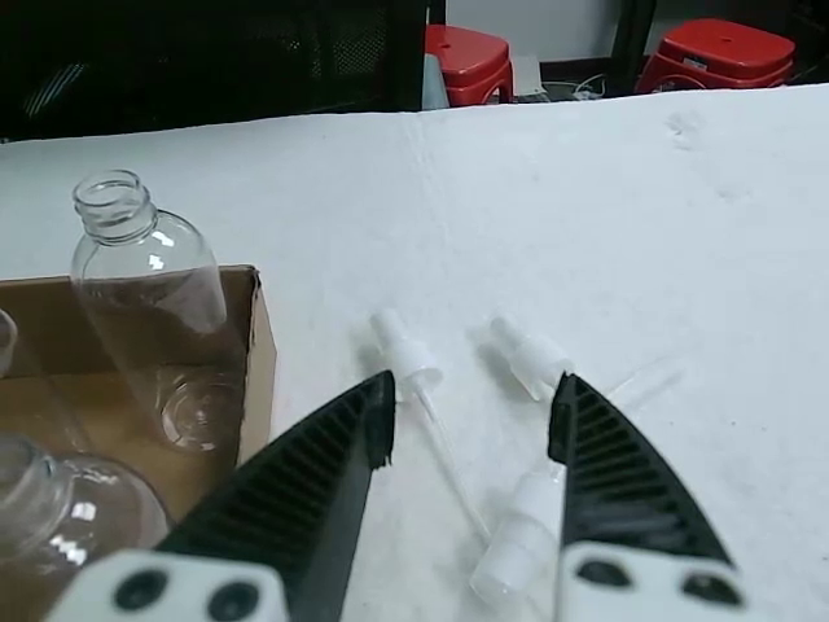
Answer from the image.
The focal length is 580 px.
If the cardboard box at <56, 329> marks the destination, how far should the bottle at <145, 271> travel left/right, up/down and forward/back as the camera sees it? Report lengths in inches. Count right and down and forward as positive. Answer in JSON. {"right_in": -2.7, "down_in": 0.8, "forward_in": 2.6}
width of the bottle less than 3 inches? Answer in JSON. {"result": true}
